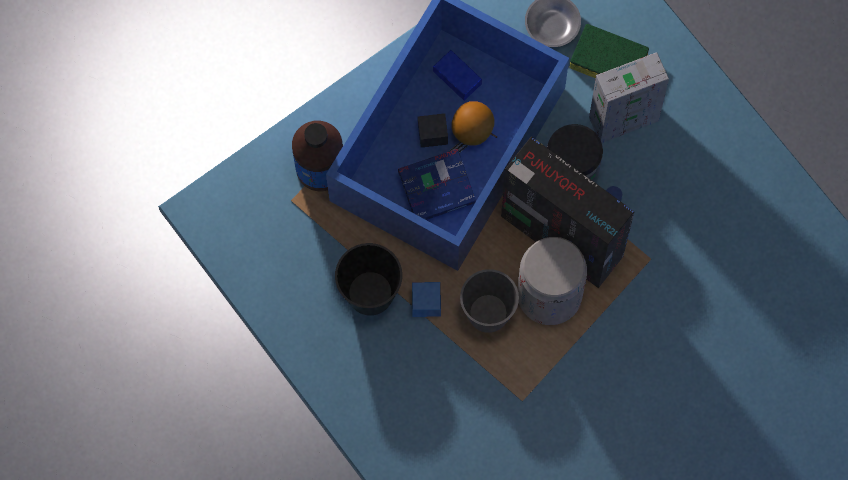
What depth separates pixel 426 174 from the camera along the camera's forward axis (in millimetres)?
3493

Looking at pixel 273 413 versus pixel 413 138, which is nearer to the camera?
pixel 413 138

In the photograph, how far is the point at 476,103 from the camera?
11.480ft

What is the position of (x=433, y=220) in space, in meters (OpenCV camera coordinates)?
(0.013, -0.026, 3.516)

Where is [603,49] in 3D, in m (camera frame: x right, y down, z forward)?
(0.246, -0.261, 3.558)

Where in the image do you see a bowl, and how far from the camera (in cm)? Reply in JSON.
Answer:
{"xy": [553, 22], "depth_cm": 359.6}

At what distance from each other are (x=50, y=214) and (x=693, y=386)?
1.411 m

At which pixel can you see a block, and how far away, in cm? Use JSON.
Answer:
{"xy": [432, 130], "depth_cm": 351.5}

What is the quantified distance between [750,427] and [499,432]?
0.332m

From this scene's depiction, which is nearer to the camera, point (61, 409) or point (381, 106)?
point (381, 106)

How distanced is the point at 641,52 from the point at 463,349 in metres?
0.480

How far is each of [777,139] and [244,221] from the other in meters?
0.736

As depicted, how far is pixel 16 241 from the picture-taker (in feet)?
14.477

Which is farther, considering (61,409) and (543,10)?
(61,409)

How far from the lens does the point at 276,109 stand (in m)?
4.476

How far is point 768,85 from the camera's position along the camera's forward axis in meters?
4.483

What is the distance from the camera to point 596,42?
356.1cm

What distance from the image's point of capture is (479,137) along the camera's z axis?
11.456ft

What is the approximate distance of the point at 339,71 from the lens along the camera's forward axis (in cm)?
449.5
